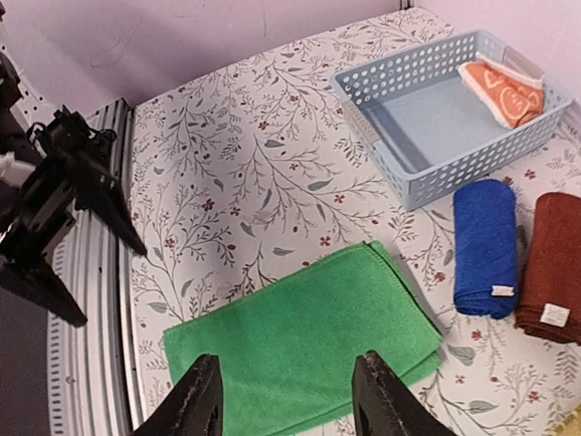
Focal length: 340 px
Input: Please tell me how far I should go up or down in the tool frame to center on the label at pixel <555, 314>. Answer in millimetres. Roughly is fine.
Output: down 113
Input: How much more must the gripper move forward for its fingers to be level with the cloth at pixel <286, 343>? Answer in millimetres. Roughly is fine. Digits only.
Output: 171
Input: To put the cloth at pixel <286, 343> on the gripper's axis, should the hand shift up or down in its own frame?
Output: down
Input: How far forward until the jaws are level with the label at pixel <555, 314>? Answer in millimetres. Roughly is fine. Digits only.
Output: 98
